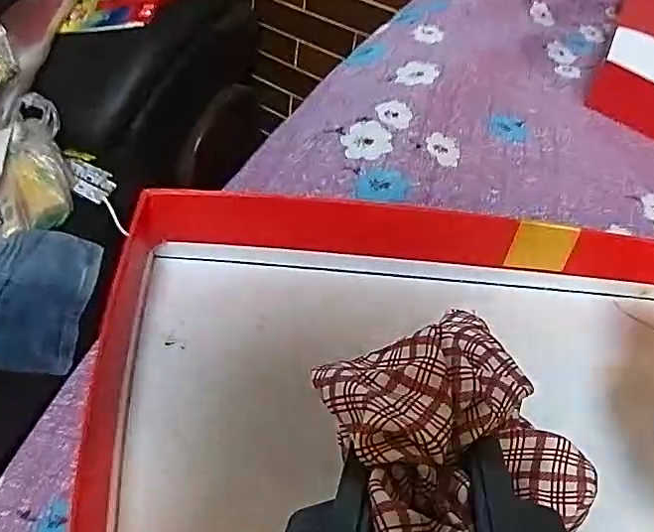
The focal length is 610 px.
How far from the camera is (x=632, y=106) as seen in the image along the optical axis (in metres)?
0.317

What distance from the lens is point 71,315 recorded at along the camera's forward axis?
2.079ft

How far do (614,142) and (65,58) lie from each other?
28.44 inches

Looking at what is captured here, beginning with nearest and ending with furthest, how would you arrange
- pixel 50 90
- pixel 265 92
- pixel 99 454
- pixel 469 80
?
1. pixel 99 454
2. pixel 469 80
3. pixel 50 90
4. pixel 265 92

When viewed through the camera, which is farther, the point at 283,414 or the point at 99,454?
the point at 283,414

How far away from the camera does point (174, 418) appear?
0.169m

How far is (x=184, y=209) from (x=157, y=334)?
1.57 inches

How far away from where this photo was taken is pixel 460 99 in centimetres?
30.6

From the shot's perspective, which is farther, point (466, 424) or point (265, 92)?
point (265, 92)

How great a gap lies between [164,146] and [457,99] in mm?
585

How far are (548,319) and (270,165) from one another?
0.428 ft

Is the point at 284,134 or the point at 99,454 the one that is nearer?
the point at 99,454

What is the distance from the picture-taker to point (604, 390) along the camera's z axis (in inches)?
7.57

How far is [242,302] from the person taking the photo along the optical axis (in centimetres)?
19.6

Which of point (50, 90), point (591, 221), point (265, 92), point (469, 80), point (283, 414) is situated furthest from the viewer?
point (265, 92)

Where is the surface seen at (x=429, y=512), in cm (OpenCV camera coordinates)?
(1.9, 4.7, 10.8)

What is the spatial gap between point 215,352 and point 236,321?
0.013 meters

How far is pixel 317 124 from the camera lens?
277mm

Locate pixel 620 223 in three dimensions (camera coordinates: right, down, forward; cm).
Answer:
(13.9, -2.2, 26.7)

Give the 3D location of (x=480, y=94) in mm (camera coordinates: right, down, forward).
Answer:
(81, -93, 313)

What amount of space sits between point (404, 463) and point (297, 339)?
0.083 meters

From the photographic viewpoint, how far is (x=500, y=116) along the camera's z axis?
30.6cm

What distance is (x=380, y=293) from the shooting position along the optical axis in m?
0.205
